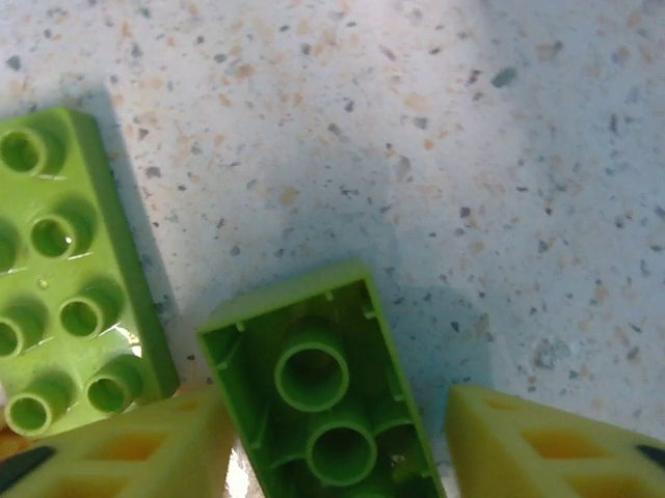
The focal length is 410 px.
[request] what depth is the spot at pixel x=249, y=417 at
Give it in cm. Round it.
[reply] 8 centimetres
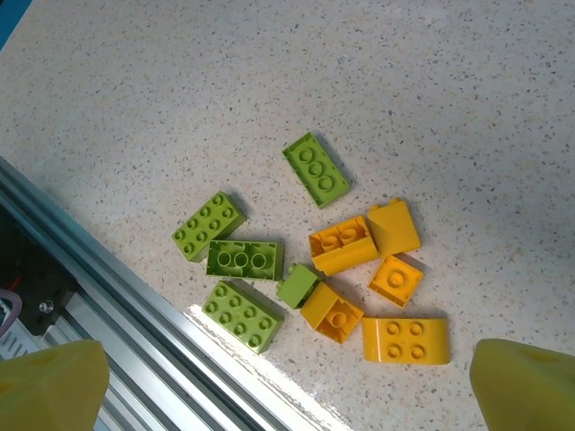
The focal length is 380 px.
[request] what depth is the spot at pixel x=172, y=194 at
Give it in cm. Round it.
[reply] 38 centimetres
